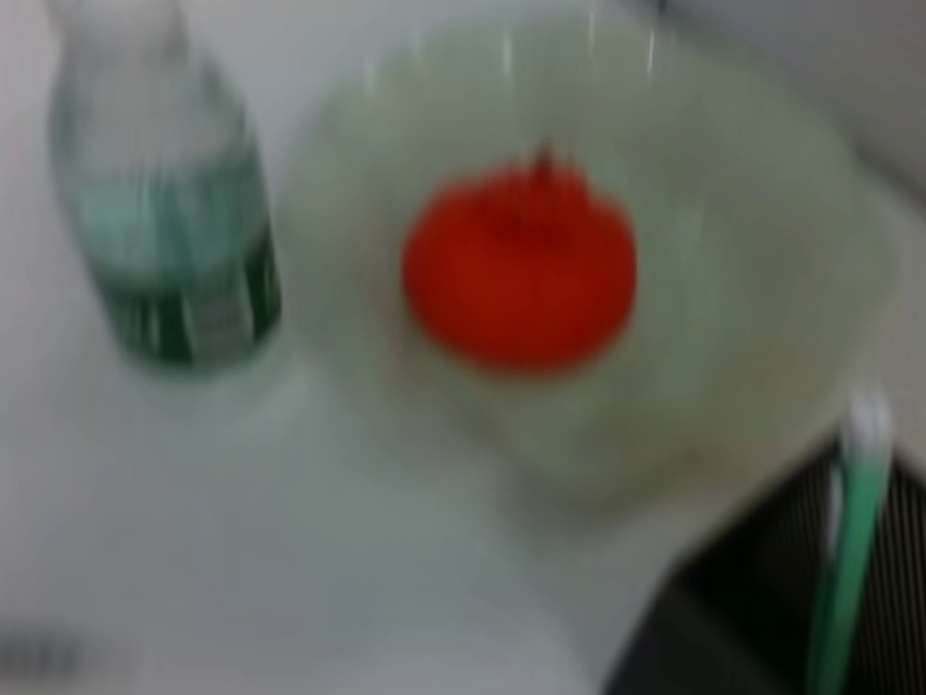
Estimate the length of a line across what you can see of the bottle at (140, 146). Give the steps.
Real size ≈ 5.6 cm
Endpoints: (51, 169), (247, 120)
Size in pixels = sqrt((247 - 51)^2 + (169 - 120)^2) = 202 px
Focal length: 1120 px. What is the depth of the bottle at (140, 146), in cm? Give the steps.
Distance = focal length * real size / size in pixels = 1120 * 5.6 / 202 = 31.0 cm
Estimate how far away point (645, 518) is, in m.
0.385
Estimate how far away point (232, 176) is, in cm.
32.1
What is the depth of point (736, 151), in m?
0.447
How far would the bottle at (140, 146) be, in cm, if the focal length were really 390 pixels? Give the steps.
Distance = focal length * real size / size in pixels = 390 * 5.6 / 202 = 10.8 cm
